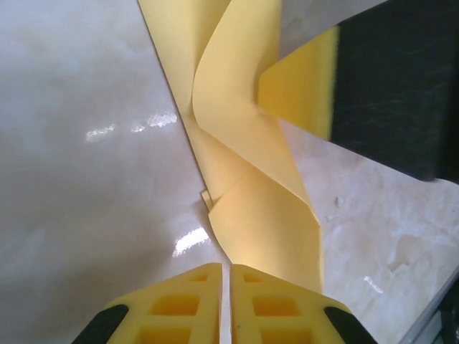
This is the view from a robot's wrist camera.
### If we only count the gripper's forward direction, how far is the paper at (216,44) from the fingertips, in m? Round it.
approx. 0.05 m

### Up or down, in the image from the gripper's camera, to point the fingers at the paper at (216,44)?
up

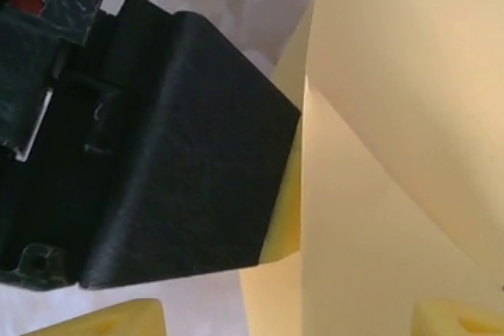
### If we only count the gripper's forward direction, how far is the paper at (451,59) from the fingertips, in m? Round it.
approx. 0.09 m

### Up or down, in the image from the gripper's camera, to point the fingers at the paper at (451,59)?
up

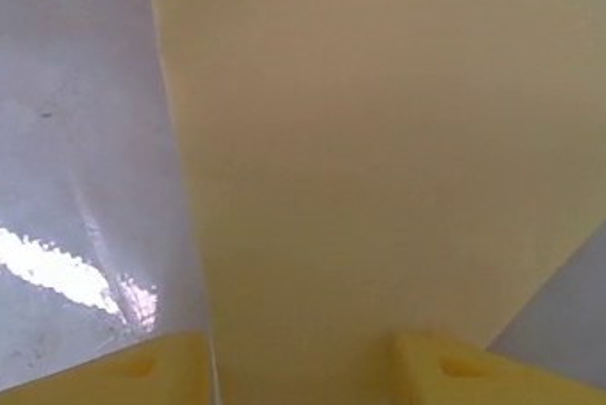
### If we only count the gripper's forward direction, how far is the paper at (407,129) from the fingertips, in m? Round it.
approx. 0.02 m

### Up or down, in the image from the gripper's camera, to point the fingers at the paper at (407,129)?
up

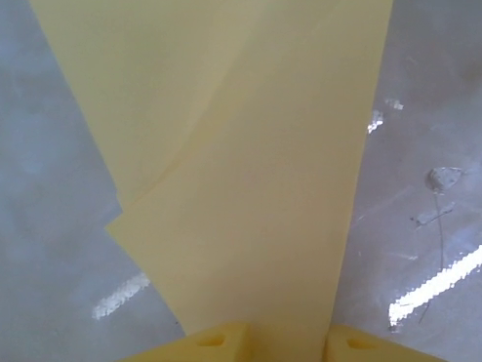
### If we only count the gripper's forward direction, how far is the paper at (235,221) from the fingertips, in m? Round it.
approx. 0.02 m

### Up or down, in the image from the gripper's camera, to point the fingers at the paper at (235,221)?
up

